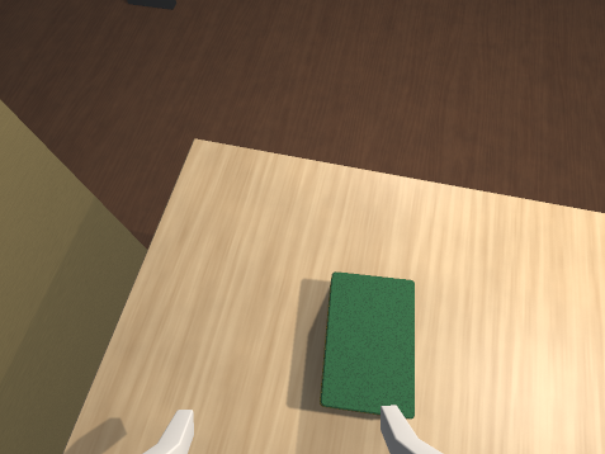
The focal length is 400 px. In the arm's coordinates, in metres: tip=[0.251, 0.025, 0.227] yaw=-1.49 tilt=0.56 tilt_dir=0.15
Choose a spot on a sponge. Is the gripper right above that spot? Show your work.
Sponge: at (369, 344)
Spot straight below the gripper: (297, 416)
Offset right in the image ≈ 0.061 m
Offset up in the image ≈ 0.052 m
Image right, in the arm's axes = (cos(yaw), sin(yaw)) = (cos(-1.49), sin(-1.49)) = (0.081, -0.997)
Image up, in the arm's axes = (-sin(yaw), cos(yaw)) = (0.997, 0.081)
Move = offset right * image right + offset up * image up = 0.061 * (0.081, -0.997) + 0.052 * (0.997, 0.081) = (0.057, -0.057) m
Goal = tip + move = (0.251, 0.025) + (0.057, -0.057) = (0.308, -0.032) m
Distance to move = sqrt(0.057^2 + (-0.057)^2) = 0.081 m
Lined up (within 0.02 m)? 0.081 >= 0.02, so no
